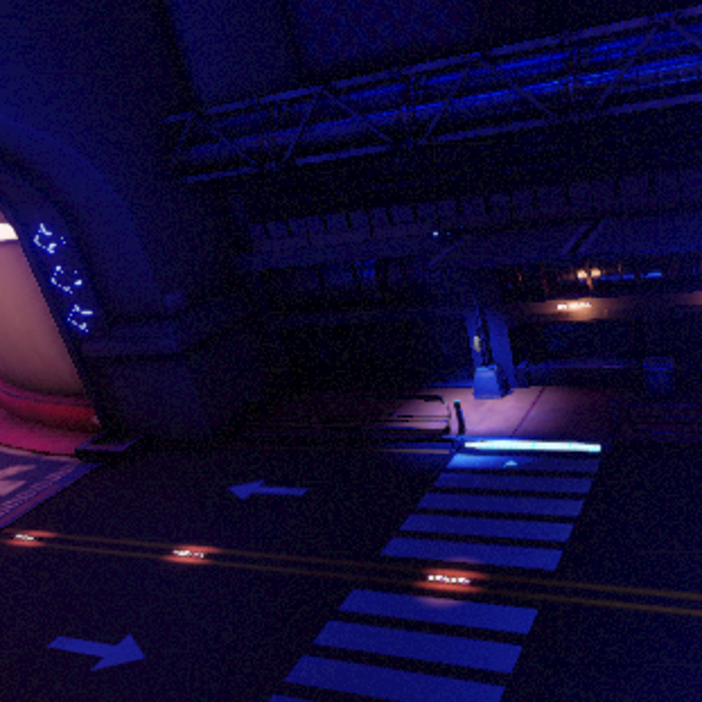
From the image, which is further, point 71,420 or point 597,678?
point 71,420

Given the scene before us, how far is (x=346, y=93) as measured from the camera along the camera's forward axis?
2391 cm

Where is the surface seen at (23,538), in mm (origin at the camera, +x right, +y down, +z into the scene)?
(-9723, 5879, 23928)

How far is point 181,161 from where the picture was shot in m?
26.7

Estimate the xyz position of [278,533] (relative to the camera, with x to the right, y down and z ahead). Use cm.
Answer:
(-184, 508, 2010)

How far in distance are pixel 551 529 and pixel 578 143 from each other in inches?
443

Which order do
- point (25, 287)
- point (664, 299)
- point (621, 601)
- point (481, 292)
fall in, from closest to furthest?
point (621, 601) < point (664, 299) < point (481, 292) < point (25, 287)

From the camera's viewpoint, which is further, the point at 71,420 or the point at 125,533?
the point at 71,420

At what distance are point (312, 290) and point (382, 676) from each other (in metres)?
16.7

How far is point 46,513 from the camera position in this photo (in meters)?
25.3

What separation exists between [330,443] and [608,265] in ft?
35.6

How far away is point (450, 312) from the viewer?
24996 millimetres

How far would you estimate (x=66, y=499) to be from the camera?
2594 cm

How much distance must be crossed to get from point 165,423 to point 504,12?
753 inches

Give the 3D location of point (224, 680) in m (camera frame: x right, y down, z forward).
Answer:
(-2.51, 6.85, 15.09)

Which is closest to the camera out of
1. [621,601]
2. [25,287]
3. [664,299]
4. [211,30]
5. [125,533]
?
[621,601]

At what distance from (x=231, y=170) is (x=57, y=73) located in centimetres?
531

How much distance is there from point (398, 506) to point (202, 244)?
43.3 feet

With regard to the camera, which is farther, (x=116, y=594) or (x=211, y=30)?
(x=211, y=30)

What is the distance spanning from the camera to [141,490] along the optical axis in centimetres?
2510

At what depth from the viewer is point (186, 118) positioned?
25.5m

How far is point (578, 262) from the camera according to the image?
2229cm

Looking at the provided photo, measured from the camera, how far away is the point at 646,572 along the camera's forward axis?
47.0 feet
